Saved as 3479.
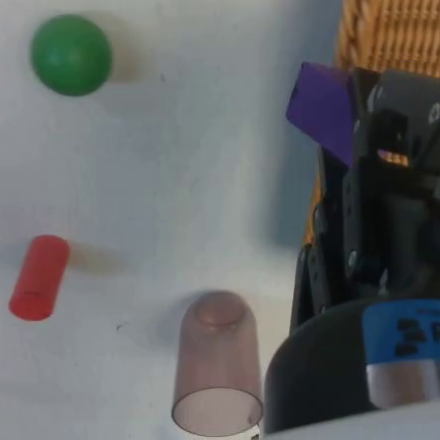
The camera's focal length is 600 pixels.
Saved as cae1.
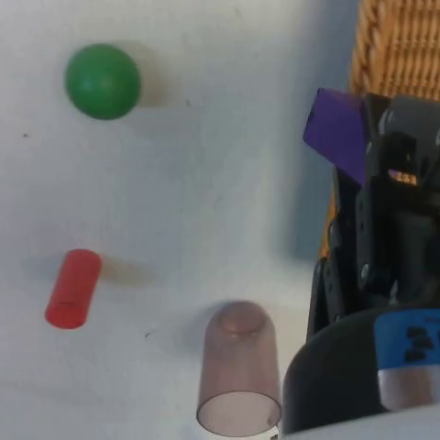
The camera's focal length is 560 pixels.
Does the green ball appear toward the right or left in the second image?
Left.
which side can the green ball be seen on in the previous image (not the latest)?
Left.
